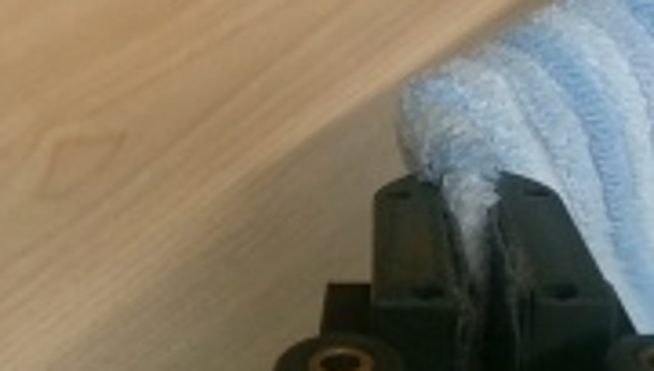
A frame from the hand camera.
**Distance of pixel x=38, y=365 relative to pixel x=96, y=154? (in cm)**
It comes to 4.6 cm.

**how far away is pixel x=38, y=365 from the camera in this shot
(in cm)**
Pixel x=38, y=365 sits about 15.7 cm away.

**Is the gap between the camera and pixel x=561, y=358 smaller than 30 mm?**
no

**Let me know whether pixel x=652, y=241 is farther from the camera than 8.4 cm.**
yes

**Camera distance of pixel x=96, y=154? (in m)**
That's 0.174 m.

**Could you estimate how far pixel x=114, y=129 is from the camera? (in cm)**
Roughly 17.7 cm.

